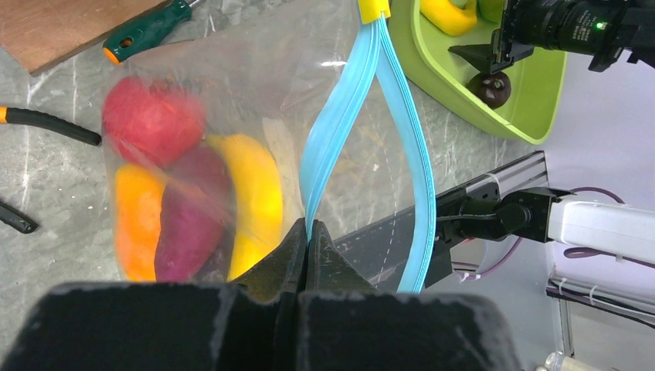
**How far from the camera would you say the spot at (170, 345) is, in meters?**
0.030 m.

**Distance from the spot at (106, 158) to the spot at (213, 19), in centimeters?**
17.2 cm.

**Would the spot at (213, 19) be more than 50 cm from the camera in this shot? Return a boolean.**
False

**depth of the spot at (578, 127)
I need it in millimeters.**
630 mm.

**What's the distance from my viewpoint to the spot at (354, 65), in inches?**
5.0 in.

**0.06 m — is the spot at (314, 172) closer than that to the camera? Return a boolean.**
False

